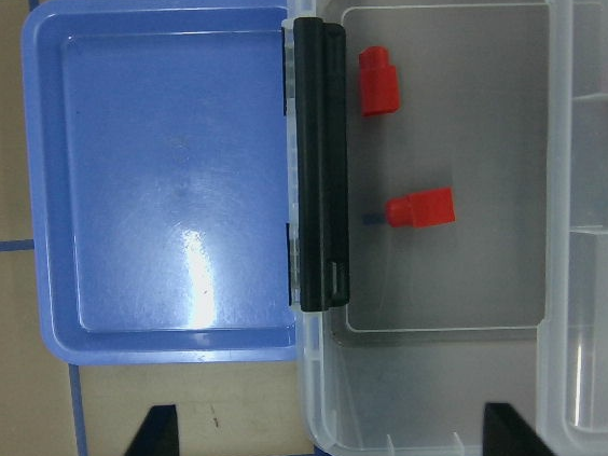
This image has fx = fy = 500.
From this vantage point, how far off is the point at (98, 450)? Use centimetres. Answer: 50cm
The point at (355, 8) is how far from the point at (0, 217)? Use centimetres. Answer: 39cm
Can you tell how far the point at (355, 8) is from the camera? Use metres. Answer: 0.46m
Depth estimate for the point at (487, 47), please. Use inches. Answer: 18in
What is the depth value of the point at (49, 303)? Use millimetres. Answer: 459mm
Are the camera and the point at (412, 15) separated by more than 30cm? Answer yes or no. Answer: yes
